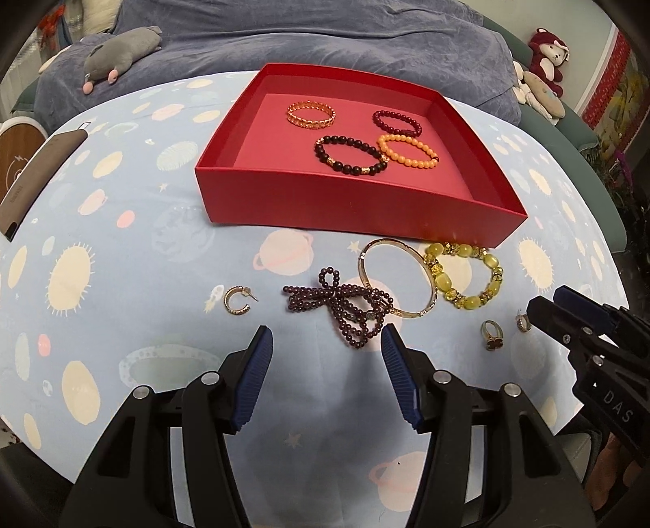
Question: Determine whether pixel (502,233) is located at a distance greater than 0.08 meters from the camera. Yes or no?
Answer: yes

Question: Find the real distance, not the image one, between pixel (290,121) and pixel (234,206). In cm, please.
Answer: around 15.3 centimeters

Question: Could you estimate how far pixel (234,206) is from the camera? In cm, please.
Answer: around 14.8 centimeters

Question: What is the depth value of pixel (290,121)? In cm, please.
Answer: around 24.1 centimeters

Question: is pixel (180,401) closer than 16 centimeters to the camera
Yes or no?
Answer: yes

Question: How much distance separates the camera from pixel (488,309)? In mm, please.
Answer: around 165 millimeters

